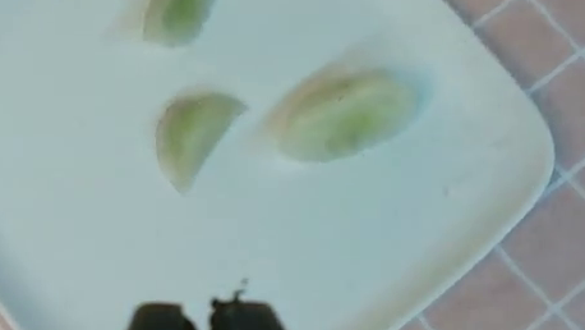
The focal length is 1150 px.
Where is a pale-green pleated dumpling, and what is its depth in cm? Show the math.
Pixel: (196, 119)
Edge pixels: (162, 170), (217, 92)
Span in the image = √((217 - 162)² + (170 - 92)²) = 95 px
Actual span ≈ 4.2 cm
Depth = focal length · actual span / span in the image = 1150 · 4.2 / 95 = 50.8 cm
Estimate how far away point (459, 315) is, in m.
0.48
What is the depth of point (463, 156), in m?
0.50
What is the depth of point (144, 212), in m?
0.48
